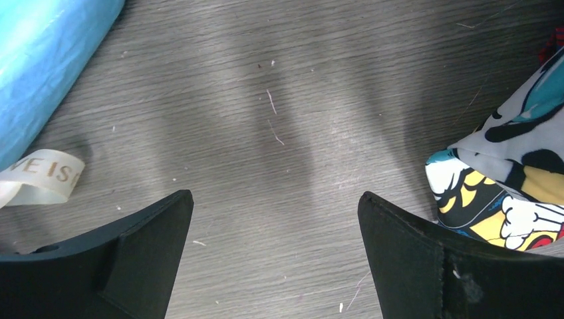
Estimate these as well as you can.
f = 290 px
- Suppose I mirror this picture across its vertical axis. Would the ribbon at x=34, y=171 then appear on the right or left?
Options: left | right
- right
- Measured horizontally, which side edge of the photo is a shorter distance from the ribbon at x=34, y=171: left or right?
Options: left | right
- left
